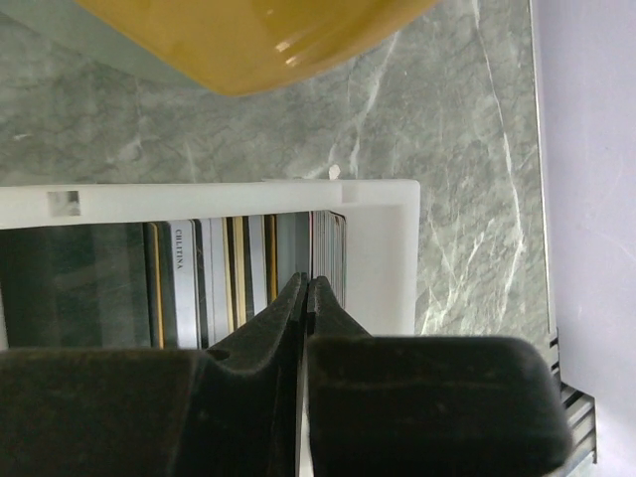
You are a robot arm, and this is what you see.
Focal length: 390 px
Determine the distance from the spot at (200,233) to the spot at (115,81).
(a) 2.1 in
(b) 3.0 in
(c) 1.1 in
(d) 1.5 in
(b)
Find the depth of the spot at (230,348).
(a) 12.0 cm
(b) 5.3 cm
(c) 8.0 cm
(c)
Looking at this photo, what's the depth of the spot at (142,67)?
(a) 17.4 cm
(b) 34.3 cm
(a)
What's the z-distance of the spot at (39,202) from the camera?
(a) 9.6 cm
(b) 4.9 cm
(a)
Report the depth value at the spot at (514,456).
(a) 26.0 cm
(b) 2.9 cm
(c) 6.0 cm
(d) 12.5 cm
(b)
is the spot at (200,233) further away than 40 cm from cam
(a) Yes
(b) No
(b)
